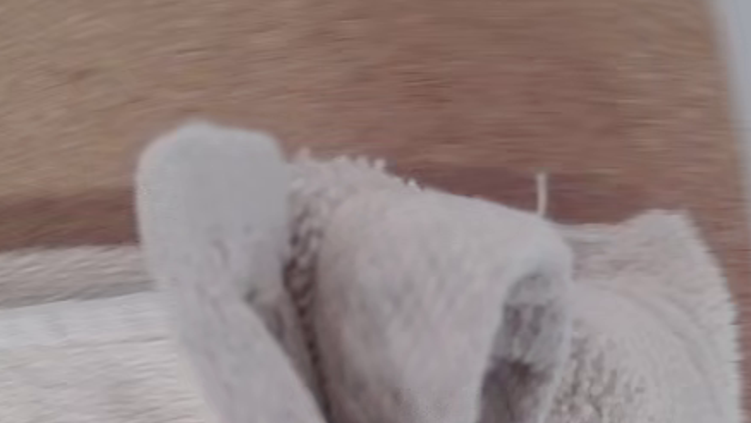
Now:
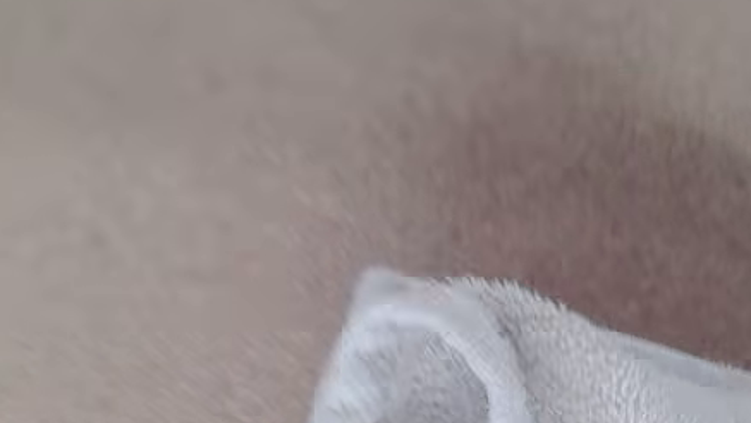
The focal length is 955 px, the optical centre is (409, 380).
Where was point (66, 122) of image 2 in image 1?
out of view
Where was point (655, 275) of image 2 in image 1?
out of view
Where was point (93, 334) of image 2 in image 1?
out of view
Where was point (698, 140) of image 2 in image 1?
out of view
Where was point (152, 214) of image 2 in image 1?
out of view
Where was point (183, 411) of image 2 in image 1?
out of view
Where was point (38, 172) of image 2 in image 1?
out of view
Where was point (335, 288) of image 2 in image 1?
out of view
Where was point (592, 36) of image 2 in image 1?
out of view
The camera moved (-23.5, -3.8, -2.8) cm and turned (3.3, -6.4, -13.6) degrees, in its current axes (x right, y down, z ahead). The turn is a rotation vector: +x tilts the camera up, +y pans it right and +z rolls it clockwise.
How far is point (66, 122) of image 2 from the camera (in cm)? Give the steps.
Same point in image 1: out of view, so can't triangulate
Depth ~ 24.7 cm
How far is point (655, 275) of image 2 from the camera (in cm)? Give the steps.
Same point in image 1: out of view, so can't triangulate
Depth ~ 22.7 cm
